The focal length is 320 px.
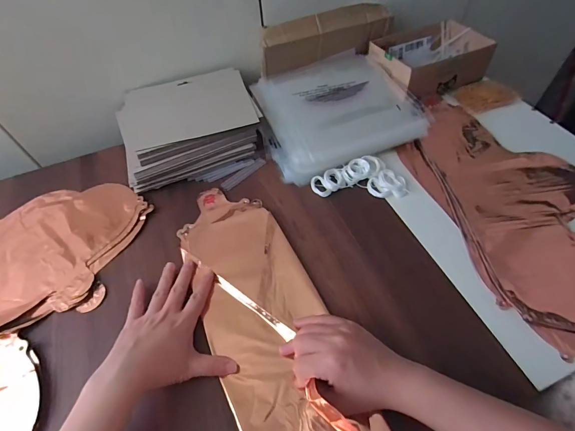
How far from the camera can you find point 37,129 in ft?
1.813

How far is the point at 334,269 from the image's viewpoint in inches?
15.97

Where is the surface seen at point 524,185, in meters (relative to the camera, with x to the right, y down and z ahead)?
(0.350, -0.044, 0.475)

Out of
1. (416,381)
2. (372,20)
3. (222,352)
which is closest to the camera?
(416,381)

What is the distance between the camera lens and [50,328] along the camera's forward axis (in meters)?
0.381

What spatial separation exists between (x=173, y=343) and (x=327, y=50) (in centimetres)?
53.4

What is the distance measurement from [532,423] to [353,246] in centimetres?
23.5

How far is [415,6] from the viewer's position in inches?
32.37

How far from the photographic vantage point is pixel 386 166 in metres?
0.485

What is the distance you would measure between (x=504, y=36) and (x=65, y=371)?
4.623 feet

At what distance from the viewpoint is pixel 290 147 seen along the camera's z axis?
49.5 cm

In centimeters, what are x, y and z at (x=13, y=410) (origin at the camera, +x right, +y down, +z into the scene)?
(-27.3, 19.5, 32.0)

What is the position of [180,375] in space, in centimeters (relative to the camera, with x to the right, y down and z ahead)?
(-10.7, 15.9, 32.1)

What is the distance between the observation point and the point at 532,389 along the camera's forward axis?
0.319 meters

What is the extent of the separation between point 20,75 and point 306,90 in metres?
0.454

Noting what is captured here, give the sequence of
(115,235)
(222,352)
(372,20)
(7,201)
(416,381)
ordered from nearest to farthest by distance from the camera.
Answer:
(416,381) → (222,352) → (115,235) → (7,201) → (372,20)

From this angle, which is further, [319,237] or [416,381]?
[319,237]

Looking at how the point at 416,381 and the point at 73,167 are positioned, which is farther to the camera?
the point at 73,167

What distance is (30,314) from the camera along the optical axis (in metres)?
0.390

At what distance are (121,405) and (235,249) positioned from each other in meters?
0.201

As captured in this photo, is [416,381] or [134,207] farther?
[134,207]

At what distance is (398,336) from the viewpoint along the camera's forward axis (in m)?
0.357

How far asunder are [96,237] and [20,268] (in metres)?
0.100
